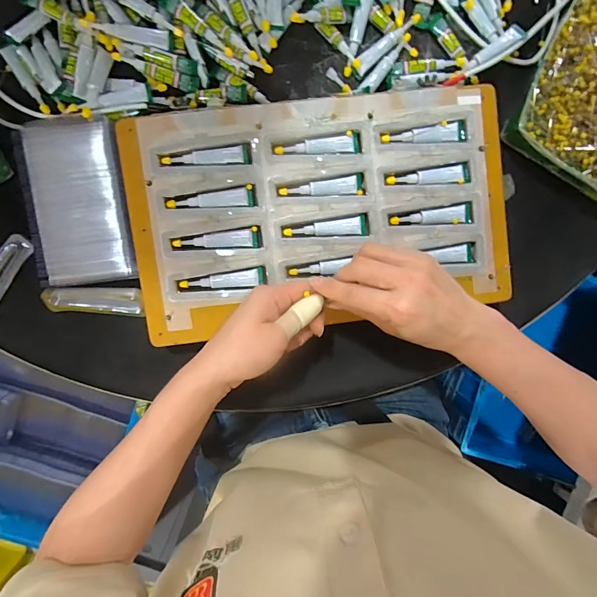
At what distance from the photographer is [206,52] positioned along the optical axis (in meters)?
0.375

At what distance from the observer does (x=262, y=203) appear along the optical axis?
0.364 metres

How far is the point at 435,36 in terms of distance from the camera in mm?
401

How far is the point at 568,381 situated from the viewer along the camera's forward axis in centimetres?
29.5

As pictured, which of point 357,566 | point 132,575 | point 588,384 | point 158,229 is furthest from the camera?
point 158,229

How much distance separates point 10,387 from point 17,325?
250mm

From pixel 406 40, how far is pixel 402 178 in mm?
156

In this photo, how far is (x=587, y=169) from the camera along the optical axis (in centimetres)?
41.4

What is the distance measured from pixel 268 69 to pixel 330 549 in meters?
0.435

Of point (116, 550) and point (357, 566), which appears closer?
point (357, 566)

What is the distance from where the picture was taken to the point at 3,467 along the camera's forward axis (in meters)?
0.594

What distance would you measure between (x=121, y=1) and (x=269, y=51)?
153 mm

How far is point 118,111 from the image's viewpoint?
36.8cm

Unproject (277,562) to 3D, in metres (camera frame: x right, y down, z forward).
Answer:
(-0.012, 0.148, 0.201)

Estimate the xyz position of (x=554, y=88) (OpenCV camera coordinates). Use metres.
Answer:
(0.294, -0.241, 0.411)

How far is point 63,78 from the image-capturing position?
1.190ft

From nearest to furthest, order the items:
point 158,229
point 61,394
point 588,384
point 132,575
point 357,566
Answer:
point 357,566 < point 132,575 < point 588,384 < point 158,229 < point 61,394

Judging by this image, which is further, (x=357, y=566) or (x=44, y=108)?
(x=44, y=108)

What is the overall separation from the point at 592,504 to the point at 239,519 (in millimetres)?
268

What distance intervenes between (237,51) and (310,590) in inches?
18.02

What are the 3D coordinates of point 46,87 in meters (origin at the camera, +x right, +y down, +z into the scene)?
(-0.260, -0.217, 0.369)

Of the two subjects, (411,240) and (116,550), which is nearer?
(116,550)

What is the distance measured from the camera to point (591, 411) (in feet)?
0.954
